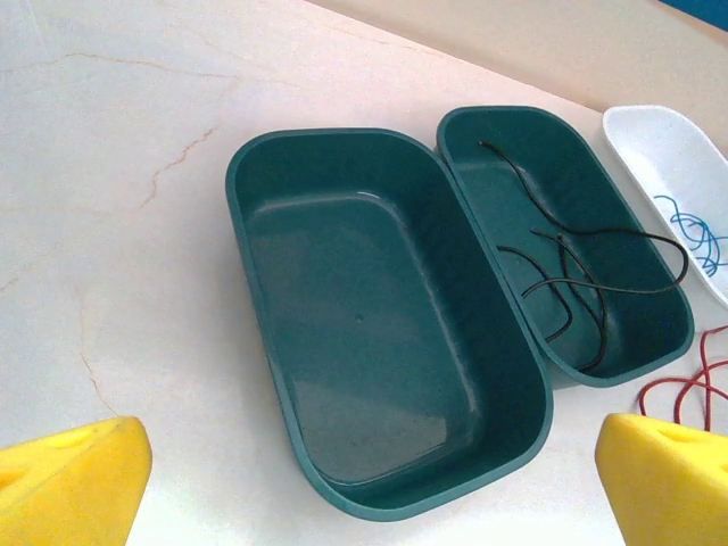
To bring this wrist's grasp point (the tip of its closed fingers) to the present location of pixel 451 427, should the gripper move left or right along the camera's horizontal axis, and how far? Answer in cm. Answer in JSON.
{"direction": "right", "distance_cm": 5.7}

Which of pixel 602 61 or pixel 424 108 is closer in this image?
pixel 424 108

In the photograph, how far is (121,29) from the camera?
383 millimetres

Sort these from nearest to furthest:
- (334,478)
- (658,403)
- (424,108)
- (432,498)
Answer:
1. (432,498)
2. (334,478)
3. (658,403)
4. (424,108)

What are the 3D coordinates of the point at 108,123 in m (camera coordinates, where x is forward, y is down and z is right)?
(0.336, -0.113, -0.194)

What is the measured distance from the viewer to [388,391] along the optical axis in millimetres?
304

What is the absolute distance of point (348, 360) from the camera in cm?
30.6

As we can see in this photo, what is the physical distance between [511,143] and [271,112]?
0.231 meters

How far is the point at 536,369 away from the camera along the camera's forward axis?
27.7cm

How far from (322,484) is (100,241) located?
0.212 m

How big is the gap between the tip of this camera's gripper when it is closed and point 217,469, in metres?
0.197

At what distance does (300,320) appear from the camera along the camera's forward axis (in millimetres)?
308

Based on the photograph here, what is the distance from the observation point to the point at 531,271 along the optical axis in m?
0.400

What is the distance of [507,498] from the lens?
29.8 cm

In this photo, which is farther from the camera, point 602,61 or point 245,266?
point 602,61

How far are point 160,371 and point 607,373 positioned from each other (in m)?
0.318

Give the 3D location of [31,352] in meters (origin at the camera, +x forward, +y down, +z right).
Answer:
(0.251, 0.045, -0.189)

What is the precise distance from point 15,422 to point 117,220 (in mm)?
135

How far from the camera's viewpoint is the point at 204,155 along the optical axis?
0.349 m

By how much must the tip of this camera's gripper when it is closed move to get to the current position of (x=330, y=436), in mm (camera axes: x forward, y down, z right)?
(185, 67, -23)

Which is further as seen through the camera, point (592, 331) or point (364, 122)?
point (364, 122)

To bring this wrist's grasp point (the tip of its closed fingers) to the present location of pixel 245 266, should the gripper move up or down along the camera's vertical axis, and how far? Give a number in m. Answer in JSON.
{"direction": "up", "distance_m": 0.038}

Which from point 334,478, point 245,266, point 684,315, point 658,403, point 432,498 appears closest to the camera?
point 432,498

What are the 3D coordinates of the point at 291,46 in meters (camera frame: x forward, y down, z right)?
(0.443, -0.225, -0.073)

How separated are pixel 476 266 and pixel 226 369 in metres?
0.180

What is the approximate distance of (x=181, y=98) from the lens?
0.369 metres

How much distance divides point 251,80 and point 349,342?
258mm
